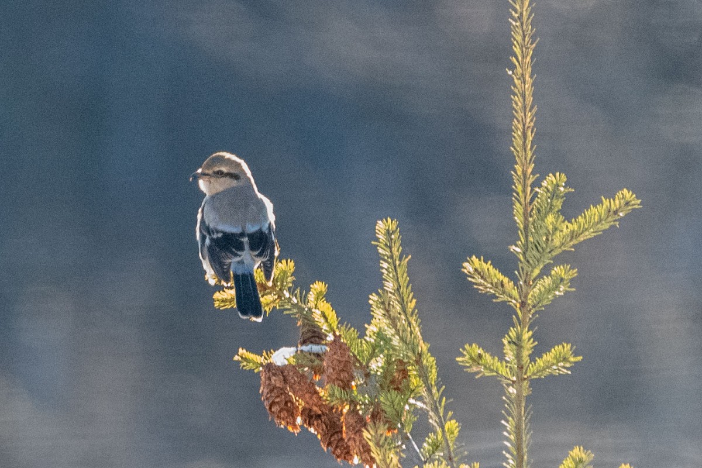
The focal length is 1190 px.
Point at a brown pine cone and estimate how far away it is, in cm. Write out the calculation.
Position in the image: (278, 398)
Opposite edges: (265, 365), (295, 433)
Span in pixels = sqrt((295 - 265)**2 + (433 - 365)**2) = 74 px
True span ~ 9.2 cm
Depth = focal length * true span / span in pixels = 1190 * 9.2 / 74 = 147.9 cm
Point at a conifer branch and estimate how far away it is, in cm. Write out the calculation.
Position in the image: (595, 220)
Opposite edges: (551, 251), (635, 196)
Span in pixels = sqrt((635 - 551)**2 + (251 - 196)**2) = 100 px
True span ~ 11.7 cm
Depth = focal length * true span / span in pixels = 1190 * 11.7 / 100 = 139.2 cm
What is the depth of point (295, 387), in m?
1.46
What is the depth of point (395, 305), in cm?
142.0
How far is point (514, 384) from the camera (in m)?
1.39
